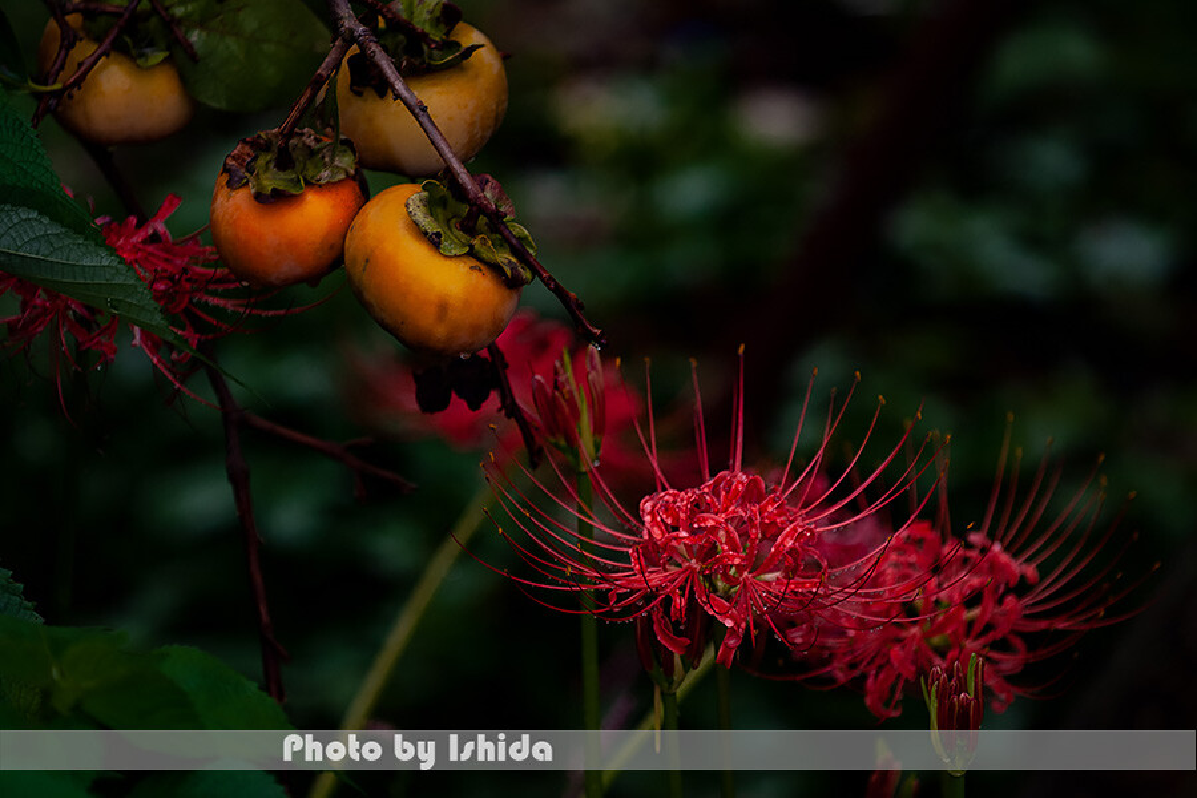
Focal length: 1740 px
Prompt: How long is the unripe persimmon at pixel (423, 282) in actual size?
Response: Approximately 61 millimetres.

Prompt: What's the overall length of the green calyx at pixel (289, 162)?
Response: Approximately 46 millimetres.

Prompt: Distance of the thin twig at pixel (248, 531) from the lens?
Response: Approximately 662 millimetres.

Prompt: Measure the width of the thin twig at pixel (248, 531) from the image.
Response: Approximately 5 millimetres.

